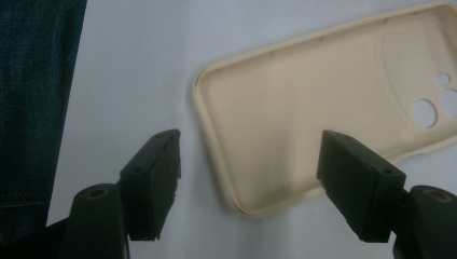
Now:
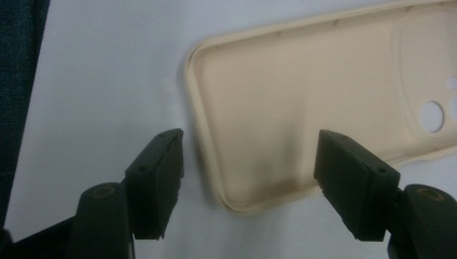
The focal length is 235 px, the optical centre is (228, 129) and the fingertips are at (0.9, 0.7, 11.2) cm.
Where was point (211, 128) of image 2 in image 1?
[219, 140]
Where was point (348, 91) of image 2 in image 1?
[340, 96]
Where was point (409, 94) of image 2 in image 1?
[398, 94]
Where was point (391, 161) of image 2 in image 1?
[391, 157]
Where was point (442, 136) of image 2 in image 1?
[438, 130]
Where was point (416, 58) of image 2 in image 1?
[400, 62]
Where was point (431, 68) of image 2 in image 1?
[416, 69]
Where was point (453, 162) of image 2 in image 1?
[453, 154]
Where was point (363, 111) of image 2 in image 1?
[357, 113]
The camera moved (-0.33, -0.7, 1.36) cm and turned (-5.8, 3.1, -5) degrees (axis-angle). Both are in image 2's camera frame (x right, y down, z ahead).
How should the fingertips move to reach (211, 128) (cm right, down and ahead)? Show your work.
Match in image 1: (219, 140)
Lens distortion: small
With the camera's turn undone = (219, 140) rotated by (5.8, -3.1, 5) degrees = (206, 115)
Shift in y = 115 - 128 = -13 px
Pixels from centre = 115 - 129 = -14 px
Depth = (focal length · move down - pixels from centre · move ahead) / shift = (235 · (-0.7) - (-14) · 1.36) / (-13) = (-164.5 - (-19.04)) / (-13) = -145.46 / (-13) = 11.2 cm
Right of the camera = (x - centre x) · depth / focal length = (211 - 228) · 11.2 / 235 = -0.8 cm
Down from the camera = (y - centre y) · depth / focal length = (128 - 129) · 11.2 / 235 = 0.0 cm
Offset = (right, down, depth) - fingertips = (-0.8, 0.0, 11.2) - (0.9, 0.7, 11.2) = (-1.7, -0.7, 0.0) cm
Between the fingers? yes
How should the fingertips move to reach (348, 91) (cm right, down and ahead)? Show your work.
Match in image 1: (340, 96)
Lens distortion: small
With the camera's turn undone = (340, 96) rotated by (5.8, -3.1, 5) degrees = (330, 82)
Shift in x = 330 - 348 = -18 px
Pixels from centre = 330 - 228 = 102 px
Depth = (focal length · move right - pixels from centre · move ahead) / shift = (235 · (-0.33) - 102 · 1.36) / (-18) = (-77.55 - 138.72) / (-18) = -216.27 / (-18) = 12.0 cm
Right of the camera = (x - centre x) · depth / focal length = (348 - 228) · 12.0 / 235 = 6.1 cm
Down from the camera = (y - centre y) · depth / focal length = (91 - 129) · 12.0 / 235 = -1.9 cm
Offset = (right, down, depth) - fingertips = (6.1, -1.9, 12.0) - (0.9, 0.7, 11.2) = (5.2, -2.6, 0.8) cm
Between the fingers? no
